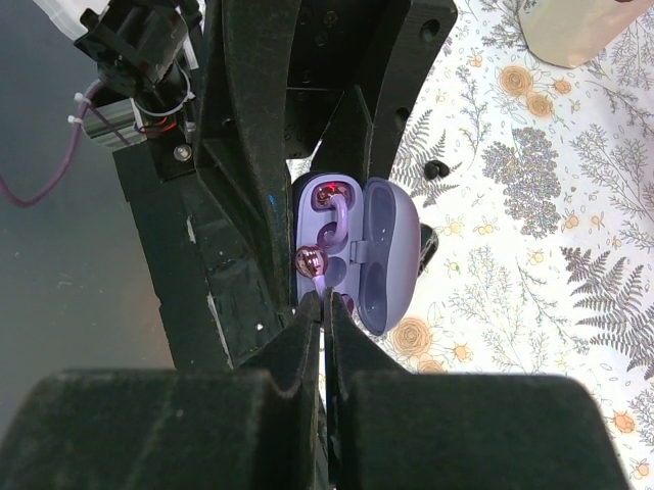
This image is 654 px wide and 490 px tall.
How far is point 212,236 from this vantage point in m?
0.44

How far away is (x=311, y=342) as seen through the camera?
3.76 inches

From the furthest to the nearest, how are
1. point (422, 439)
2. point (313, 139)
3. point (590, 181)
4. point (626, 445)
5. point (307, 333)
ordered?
point (590, 181) → point (626, 445) → point (313, 139) → point (307, 333) → point (422, 439)

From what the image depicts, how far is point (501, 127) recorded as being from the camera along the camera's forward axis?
0.46 metres

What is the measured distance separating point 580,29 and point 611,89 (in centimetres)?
9.7

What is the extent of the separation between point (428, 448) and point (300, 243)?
12.7 cm

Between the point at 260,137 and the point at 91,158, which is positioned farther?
the point at 91,158

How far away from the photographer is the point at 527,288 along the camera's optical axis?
0.43 m

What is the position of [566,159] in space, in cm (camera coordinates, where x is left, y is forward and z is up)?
(-27.3, 45.4, 10.3)

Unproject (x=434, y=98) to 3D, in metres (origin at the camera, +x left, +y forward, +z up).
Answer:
(-0.126, 0.469, 0.177)

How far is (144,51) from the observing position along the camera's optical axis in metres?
0.34

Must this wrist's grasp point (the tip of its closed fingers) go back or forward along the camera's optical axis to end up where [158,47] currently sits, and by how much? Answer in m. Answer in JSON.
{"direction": "forward", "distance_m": 0.200}

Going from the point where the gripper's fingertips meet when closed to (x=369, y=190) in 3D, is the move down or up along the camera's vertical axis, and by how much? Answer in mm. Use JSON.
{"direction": "up", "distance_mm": 42}

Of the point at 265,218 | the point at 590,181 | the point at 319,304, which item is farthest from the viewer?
the point at 590,181

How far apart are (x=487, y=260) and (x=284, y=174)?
13.59 inches

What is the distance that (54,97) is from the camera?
0.47 meters

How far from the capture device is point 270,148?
14.0cm

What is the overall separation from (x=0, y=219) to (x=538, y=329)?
0.60 meters

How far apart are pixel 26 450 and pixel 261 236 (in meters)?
0.14

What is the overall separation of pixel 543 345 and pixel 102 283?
47.1cm

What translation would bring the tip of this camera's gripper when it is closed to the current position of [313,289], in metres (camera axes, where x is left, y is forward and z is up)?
(0.004, 0.008, 0.004)

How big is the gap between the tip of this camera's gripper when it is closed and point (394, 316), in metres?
0.03

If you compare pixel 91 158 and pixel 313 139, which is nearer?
pixel 313 139

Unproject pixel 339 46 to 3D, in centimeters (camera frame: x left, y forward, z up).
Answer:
(-0.5, 14.9, 7.6)

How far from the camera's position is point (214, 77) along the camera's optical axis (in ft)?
0.46

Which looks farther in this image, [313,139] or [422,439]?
[313,139]

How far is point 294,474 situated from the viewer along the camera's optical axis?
0.06 meters
